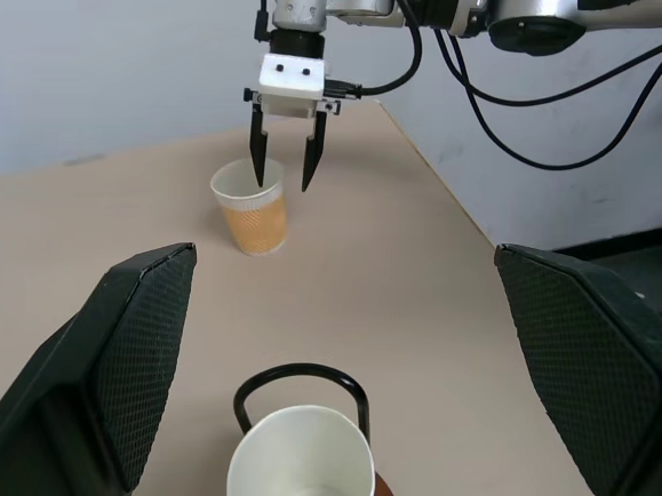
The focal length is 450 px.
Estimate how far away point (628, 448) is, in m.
0.063
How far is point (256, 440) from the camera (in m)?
0.230
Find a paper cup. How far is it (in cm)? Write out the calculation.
Position in the image: (254, 209)
Edges: (245, 159), (251, 255)
Size in pixels = sqrt((251 - 245)**2 + (255 - 159)**2) = 96 px
Actual size ~ 9.8 cm
Depth = focal length * actual size / size in pixels = 450 * 9.8 / 96 = 45.9 cm
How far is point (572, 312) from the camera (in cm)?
7.4
